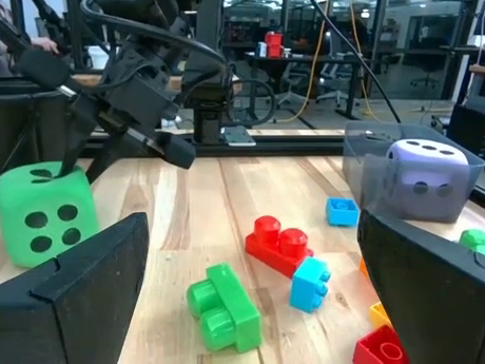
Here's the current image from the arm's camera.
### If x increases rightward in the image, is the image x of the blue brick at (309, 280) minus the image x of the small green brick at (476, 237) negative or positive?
negative

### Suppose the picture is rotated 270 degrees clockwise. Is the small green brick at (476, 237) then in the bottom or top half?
top

